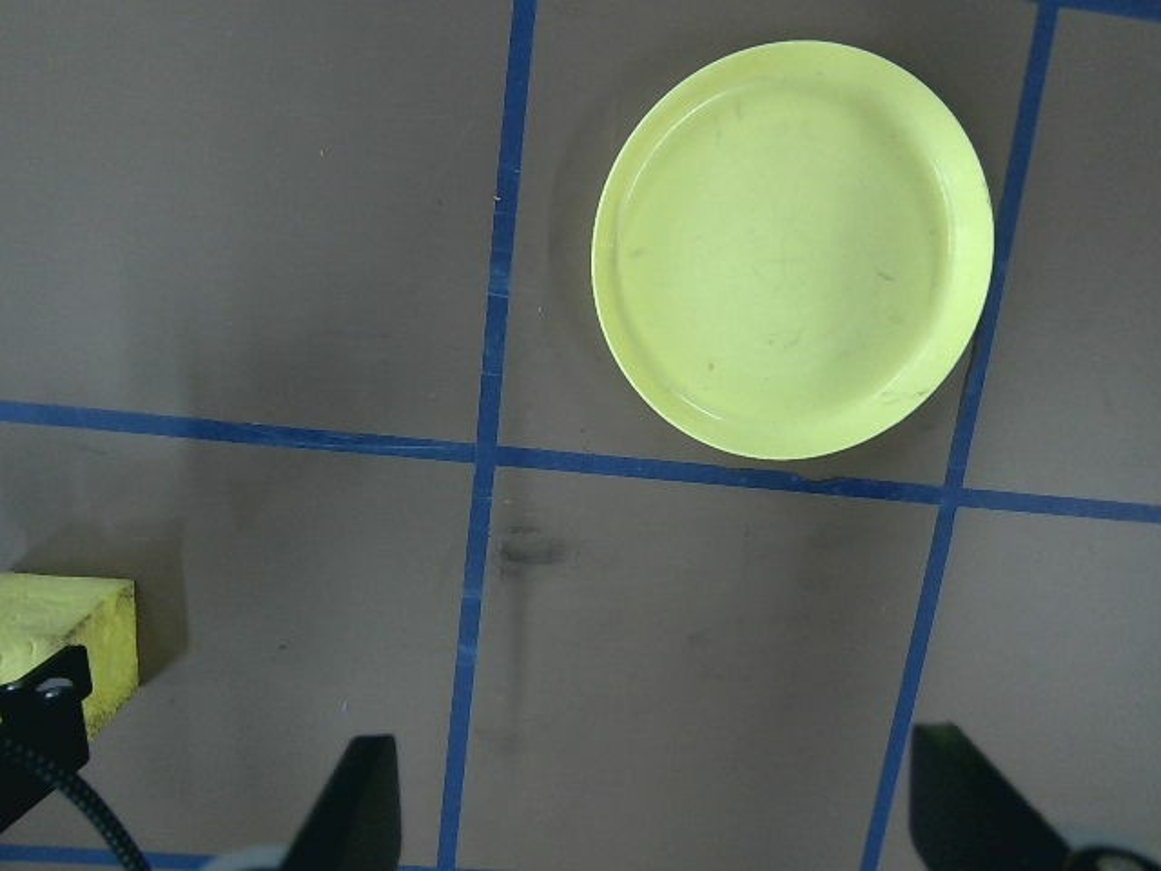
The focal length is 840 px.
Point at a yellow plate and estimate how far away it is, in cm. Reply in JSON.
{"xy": [791, 236], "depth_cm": 39.2}
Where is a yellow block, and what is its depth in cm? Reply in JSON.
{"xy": [46, 612], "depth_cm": 37.2}
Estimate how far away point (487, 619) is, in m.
0.427
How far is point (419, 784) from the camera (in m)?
0.445
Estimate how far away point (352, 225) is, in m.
0.381
